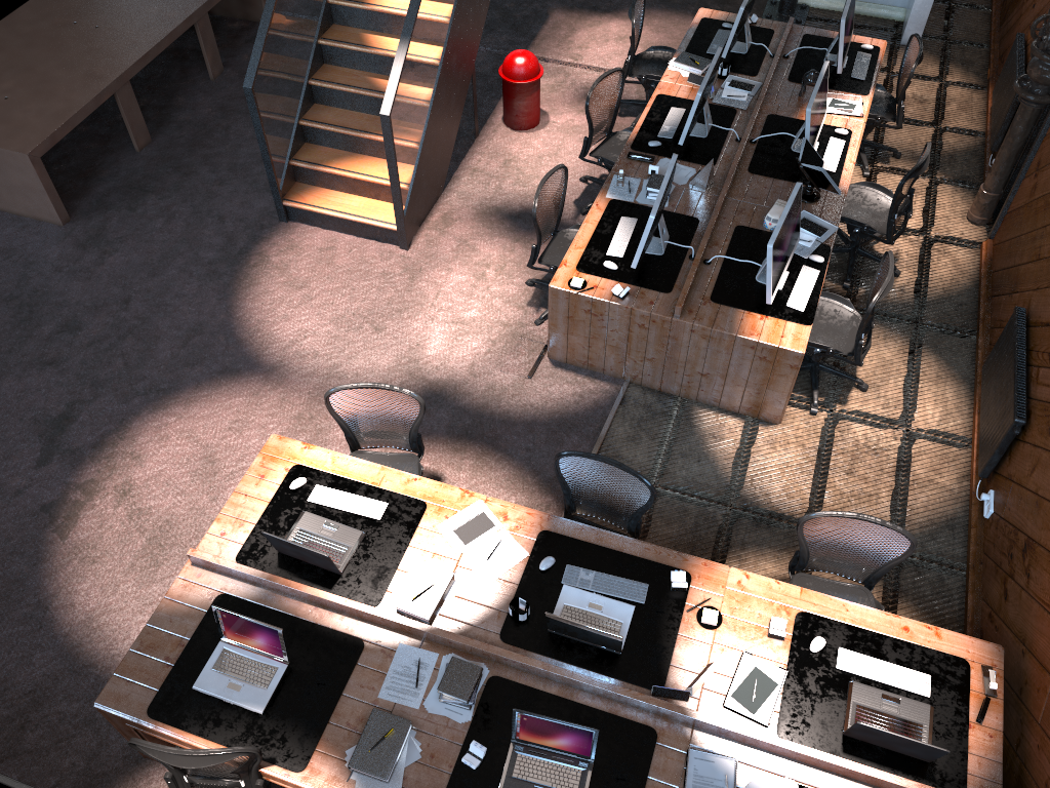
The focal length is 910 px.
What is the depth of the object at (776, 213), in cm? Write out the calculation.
Edges: (782, 199), (766, 229)
Real size ≈ 24.4 cm
Size in the image = √((782 − 766)² + (229 − 199)²) = 34 px
Depth = focal length × real size ÷ size in the image = 910 × 24.4 ÷ 34 = 653.1 cm
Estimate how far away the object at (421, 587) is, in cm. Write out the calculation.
Edges: (441, 560), (409, 618)
Real size ≈ 34.2 cm
Size in the image = √((441 − 409)² + (618 − 560)²) = 66 px
Depth = focal length × real size ÷ size in the image = 910 × 34.2 ÷ 66 = 471.5 cm
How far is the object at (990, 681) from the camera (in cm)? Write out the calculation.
Edges: (988, 666), (991, 697)
Real size ≈ 15.3 cm
Size in the image = √((991 − 988)² + (697 − 666)²) = 31 px
Depth = focal length × real size ÷ size in the image = 910 × 15.3 ÷ 31 = 449.1 cm
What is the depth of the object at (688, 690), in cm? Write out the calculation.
Edges: (651, 689), (712, 664)
Real size ≈ 31.6 cm
Size in the image = √((712 − 651)² + (689 − 664)²) = 66 px
Depth = focal length × real size ÷ size in the image = 910 × 31.6 ÷ 66 = 435.7 cm
